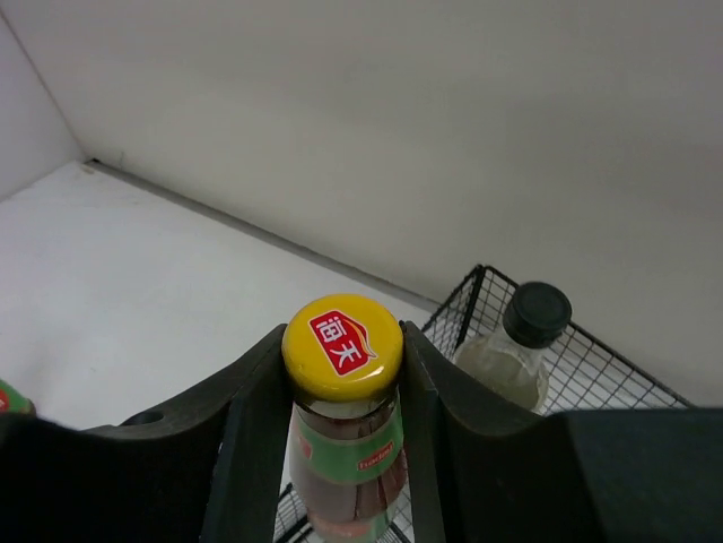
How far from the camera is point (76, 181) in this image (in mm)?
764

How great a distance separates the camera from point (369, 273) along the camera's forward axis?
2.079ft

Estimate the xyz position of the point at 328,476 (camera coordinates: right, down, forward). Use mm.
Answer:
(-12, 68, 150)

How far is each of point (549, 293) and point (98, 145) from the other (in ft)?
2.65

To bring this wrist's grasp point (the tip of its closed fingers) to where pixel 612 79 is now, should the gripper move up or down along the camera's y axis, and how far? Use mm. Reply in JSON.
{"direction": "up", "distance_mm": 169}

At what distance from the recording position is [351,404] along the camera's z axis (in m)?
0.12

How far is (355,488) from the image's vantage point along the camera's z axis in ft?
0.50

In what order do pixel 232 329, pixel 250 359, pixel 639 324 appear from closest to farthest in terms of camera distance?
pixel 250 359 < pixel 639 324 < pixel 232 329

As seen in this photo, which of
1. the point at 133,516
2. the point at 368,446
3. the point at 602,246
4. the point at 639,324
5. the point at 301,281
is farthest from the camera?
the point at 301,281

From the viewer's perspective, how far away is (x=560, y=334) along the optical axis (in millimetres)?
228

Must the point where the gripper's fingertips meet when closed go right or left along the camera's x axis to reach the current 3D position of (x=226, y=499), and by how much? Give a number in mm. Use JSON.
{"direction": "left", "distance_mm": 17}

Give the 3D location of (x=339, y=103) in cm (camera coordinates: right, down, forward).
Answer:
(-2.6, -18.2, 47.4)

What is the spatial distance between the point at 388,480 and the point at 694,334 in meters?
0.44

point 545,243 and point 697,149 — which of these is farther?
point 545,243

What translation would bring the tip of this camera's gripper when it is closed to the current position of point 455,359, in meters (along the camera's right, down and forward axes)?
(0.069, 0.039, 0.160)

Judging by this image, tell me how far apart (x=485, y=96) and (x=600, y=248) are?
18.7 cm

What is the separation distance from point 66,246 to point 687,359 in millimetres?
825

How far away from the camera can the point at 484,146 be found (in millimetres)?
428

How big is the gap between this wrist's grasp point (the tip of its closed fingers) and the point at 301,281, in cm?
47.7

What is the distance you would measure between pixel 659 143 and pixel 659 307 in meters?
0.18

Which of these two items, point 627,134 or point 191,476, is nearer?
point 191,476

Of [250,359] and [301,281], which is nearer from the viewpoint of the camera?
[250,359]

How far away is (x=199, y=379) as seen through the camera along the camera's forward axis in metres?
0.52

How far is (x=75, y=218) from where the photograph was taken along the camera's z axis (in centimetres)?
70.0

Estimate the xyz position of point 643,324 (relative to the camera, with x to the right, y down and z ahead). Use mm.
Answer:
(298, 52, 471)

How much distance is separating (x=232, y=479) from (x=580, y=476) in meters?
0.06

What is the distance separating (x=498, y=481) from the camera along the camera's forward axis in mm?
49
